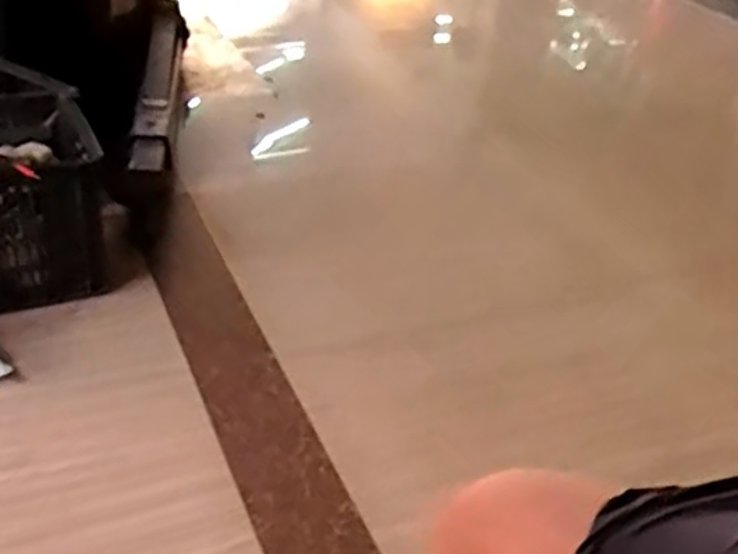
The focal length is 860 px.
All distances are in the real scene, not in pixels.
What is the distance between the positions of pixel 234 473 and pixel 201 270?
609 millimetres

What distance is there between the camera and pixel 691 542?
0.575 metres

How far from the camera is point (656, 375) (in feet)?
5.472

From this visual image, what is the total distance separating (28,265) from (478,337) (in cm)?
85.7

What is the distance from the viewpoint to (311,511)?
1.253 metres

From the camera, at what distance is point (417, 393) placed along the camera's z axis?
1.495 metres

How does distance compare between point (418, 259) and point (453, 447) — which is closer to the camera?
point (453, 447)

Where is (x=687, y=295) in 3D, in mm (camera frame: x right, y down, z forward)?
(741, 44, 2016)

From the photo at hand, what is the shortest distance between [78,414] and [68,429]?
0.032 metres

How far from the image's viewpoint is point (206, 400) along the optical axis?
1.426 metres

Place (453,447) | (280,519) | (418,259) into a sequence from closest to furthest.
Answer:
(280,519)
(453,447)
(418,259)

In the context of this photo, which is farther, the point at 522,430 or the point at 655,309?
the point at 655,309

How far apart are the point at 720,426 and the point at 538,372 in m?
0.331

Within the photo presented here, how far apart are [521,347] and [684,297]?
551 mm

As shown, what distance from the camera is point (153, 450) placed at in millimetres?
1330

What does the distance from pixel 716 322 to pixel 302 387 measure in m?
0.974

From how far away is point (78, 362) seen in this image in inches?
57.28

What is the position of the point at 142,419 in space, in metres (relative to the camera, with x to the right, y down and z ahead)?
(-0.363, 0.229, 1.381)

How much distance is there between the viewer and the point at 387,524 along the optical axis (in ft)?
4.154

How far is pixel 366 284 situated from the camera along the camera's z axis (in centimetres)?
190.5

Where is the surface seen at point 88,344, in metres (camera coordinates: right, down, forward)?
(-0.490, 0.118, 1.503)

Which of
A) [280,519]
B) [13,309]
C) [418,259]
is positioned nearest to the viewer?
[280,519]

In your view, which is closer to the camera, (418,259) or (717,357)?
(717,357)
